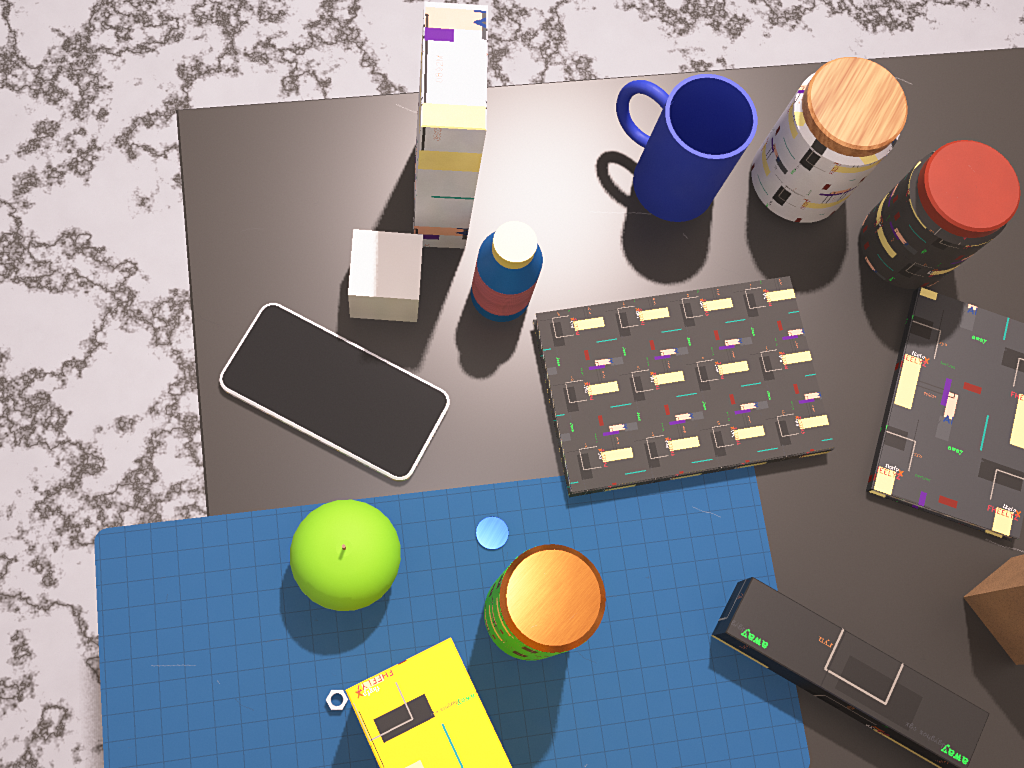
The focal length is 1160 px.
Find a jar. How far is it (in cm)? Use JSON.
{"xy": [940, 214], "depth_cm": 82.1}
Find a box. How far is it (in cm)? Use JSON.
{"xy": [851, 675], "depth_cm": 80.3}
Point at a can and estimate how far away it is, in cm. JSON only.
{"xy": [545, 603], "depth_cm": 71.0}
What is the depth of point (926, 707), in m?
0.802
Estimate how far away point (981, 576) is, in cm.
87.2
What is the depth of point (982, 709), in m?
0.807
